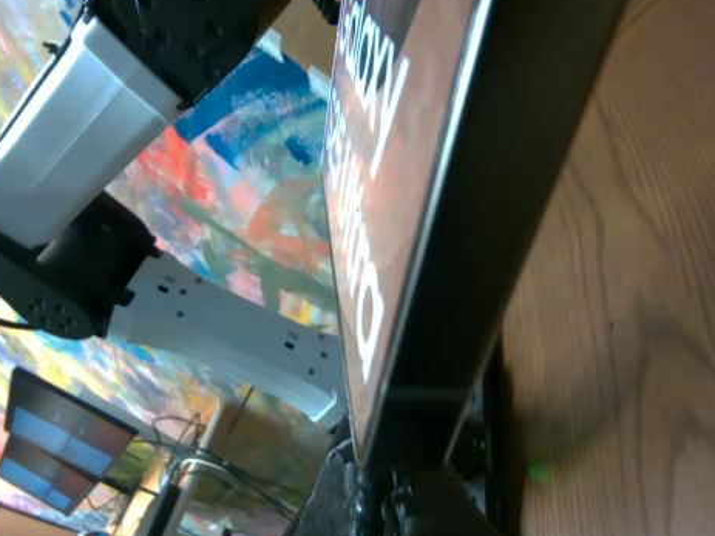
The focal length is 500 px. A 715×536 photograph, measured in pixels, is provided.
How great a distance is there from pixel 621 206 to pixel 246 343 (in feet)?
1.325

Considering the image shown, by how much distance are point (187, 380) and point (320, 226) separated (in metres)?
0.749

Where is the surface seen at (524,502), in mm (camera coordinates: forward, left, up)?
(423, -143, -201)

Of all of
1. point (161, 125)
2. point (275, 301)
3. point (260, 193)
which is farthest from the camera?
point (275, 301)

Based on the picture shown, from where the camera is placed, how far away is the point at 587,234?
54.1 cm

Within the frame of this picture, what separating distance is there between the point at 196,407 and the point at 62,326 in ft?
4.474

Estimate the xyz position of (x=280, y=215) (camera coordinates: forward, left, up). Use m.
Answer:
(1.094, 0.167, 0.114)

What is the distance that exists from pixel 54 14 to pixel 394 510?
1.065m

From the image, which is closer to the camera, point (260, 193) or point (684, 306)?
point (684, 306)

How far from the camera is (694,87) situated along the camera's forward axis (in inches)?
20.31

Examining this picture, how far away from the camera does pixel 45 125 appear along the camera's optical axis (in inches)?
10.19

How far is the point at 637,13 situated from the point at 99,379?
1688 mm

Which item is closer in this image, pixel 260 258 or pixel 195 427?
pixel 260 258

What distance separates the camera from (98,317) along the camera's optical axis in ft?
1.161

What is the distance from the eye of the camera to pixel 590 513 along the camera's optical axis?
367 mm

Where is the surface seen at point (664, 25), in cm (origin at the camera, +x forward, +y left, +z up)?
(62.8, -39.6, 31.2)

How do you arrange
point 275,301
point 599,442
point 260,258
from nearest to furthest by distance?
point 599,442 < point 260,258 < point 275,301

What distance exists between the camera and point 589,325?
468 millimetres

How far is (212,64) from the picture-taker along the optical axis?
208mm

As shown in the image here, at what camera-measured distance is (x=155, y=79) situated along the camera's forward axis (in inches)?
8.80

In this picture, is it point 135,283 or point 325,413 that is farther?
point 325,413

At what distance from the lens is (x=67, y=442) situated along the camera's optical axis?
1562 millimetres

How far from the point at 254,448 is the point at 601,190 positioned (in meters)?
1.425
